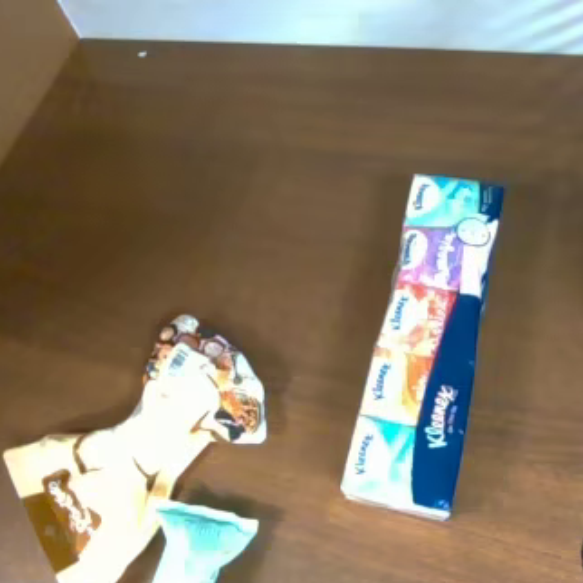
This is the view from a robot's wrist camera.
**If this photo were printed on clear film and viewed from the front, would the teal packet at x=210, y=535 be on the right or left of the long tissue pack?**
left

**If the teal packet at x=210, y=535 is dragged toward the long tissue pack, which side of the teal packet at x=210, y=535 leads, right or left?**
right

